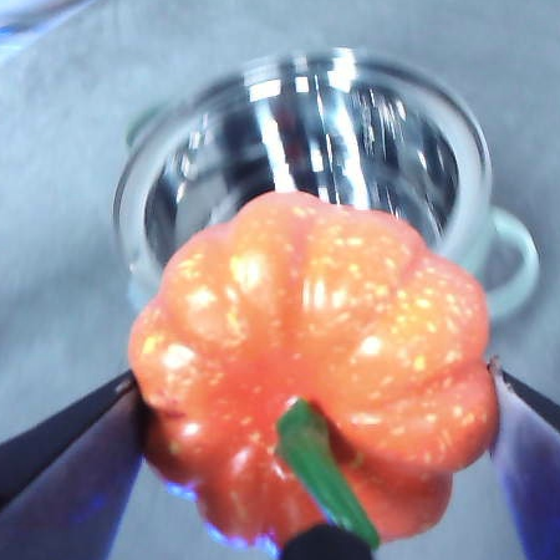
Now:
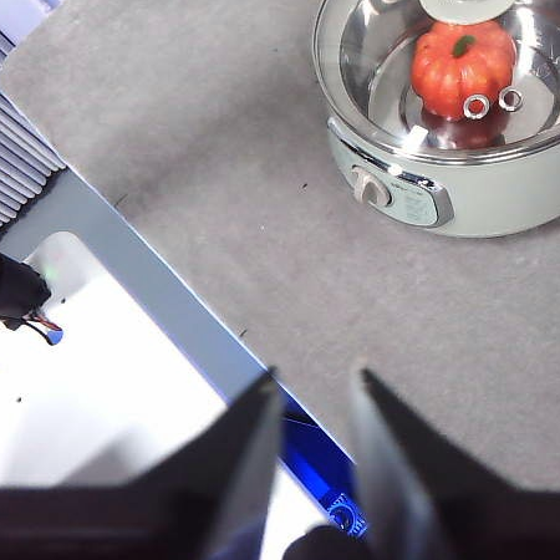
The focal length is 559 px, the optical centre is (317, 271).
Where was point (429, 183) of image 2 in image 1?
hidden
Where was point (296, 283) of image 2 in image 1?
hidden
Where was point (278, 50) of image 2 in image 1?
[99, 210]
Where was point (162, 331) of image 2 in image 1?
out of view
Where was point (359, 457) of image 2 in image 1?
on the gripper
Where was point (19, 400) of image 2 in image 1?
out of view
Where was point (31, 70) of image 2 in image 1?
out of view
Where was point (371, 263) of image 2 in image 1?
hidden
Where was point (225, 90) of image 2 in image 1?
[33, 255]
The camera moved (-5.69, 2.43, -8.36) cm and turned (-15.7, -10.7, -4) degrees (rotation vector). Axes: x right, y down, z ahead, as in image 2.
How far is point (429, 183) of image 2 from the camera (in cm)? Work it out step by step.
Same point in image 1: hidden, so can't triangulate
Depth by eye ≈ 39.2 cm
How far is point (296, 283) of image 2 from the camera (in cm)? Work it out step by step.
Same point in image 1: hidden, so can't triangulate
Depth by eye ≈ 51.8 cm
